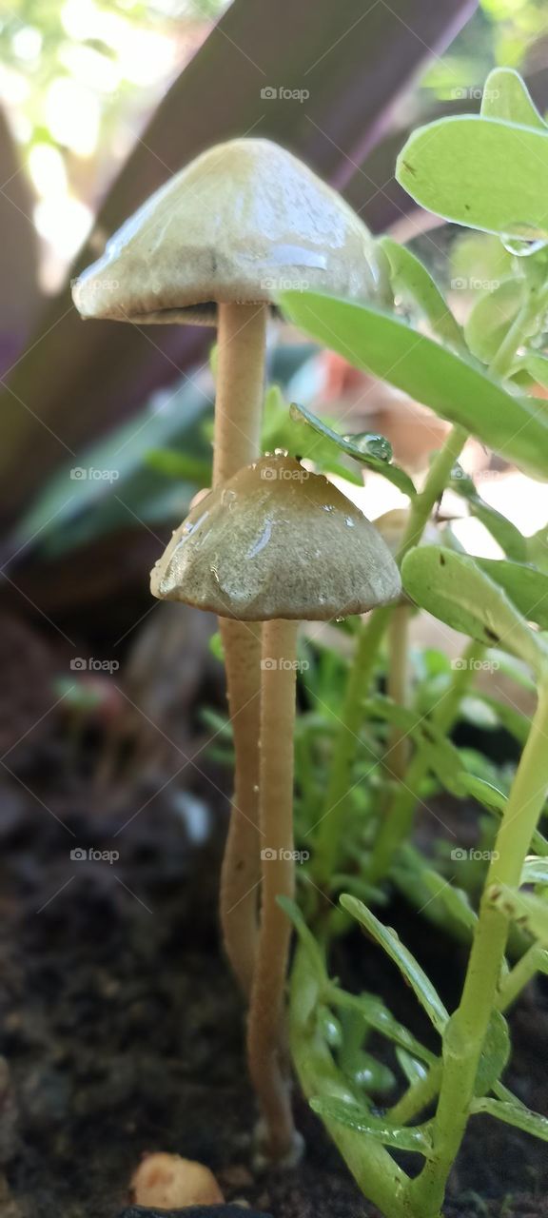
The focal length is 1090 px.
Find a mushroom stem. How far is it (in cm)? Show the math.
Pixel: (243, 636)
Endpoints: (238, 304), (247, 992)
Apparent span = √((247 - 238)² + (992 - 304)²) = 688 px
Real span ≈ 6.3 cm
Distance from the camera = focal length × real span / apparent span = 1090 × 6.3 / 688 = 10.0 cm
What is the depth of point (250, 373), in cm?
9.5
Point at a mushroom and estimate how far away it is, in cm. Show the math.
Pixel: (231, 285)
Endpoints: (238, 139), (244, 986)
Apparent span = √((244 - 238)² + (986 - 139)²) = 847 px
Real span ≈ 6.5 cm
Distance from the camera = focal length × real span / apparent span = 1090 × 6.5 / 847 = 8.4 cm
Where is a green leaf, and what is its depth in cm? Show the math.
Pixel: (400, 960)
Endpoints: (347, 895), (446, 1022)
Apparent span = √((446 - 347)² + (1022 - 895)²) = 161 px
Real span ≈ 1.1 cm
Distance from the camera = focal length × real span / apparent span = 1090 × 1.1 / 161 = 7.4 cm
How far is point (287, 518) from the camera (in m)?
0.079
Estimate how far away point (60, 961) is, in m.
0.126
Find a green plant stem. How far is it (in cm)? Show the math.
Pixel: (370, 657)
Endpoints: (320, 875), (455, 426)
Apparent span = √((455 - 320)² + (875 - 426)²) = 469 px
Real span ≈ 4.4 cm
Distance from the camera = focal length × real span / apparent span = 1090 × 4.4 / 469 = 10.2 cm
